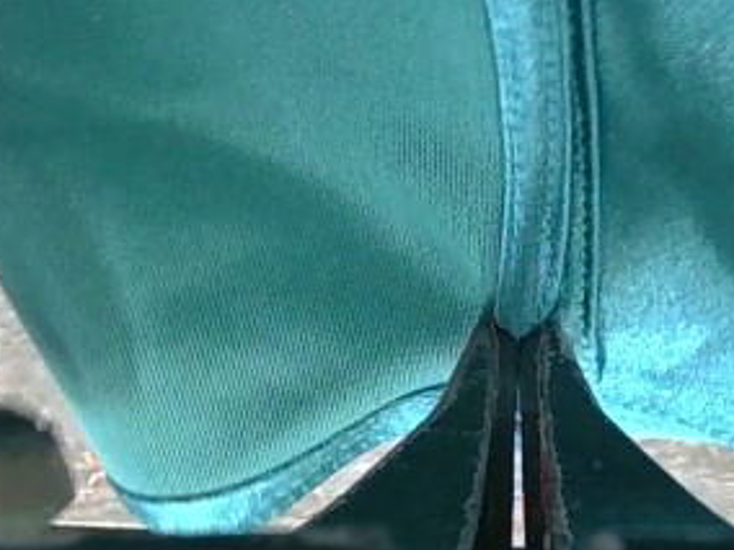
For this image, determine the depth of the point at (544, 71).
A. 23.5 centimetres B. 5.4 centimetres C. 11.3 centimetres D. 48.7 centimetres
C. 11.3 centimetres

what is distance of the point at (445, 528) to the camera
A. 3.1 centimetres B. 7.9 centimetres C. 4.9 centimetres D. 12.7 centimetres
B. 7.9 centimetres

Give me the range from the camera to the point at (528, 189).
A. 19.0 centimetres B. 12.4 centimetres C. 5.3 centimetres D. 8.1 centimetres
B. 12.4 centimetres

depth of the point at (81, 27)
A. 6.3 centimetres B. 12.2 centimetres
B. 12.2 centimetres

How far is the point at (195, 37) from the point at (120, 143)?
1.9 centimetres

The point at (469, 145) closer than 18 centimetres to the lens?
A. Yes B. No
A. Yes

